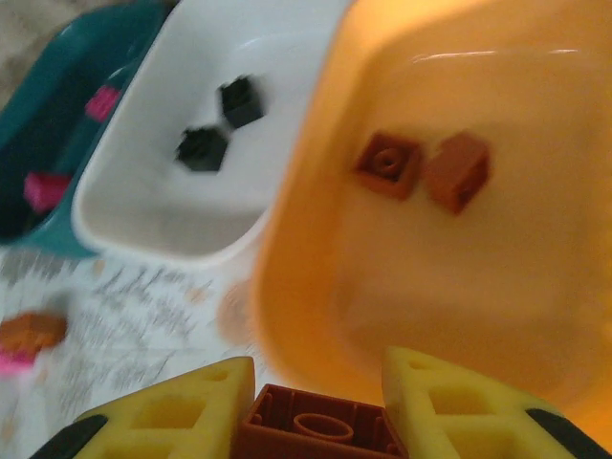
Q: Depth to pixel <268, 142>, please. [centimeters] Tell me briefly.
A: Approximately 29.4 centimeters.
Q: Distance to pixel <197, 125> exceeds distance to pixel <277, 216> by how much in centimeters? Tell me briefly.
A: 14.7 centimeters farther.
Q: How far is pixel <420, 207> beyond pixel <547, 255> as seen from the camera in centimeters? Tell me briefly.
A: 3.4 centimeters, approximately.
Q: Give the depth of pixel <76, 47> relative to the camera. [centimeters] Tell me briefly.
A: About 38.1 centimeters.
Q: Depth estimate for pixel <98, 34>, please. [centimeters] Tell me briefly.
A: Close to 37.9 centimeters.
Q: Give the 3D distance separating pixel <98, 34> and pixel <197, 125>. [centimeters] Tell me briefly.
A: roughly 17.0 centimeters
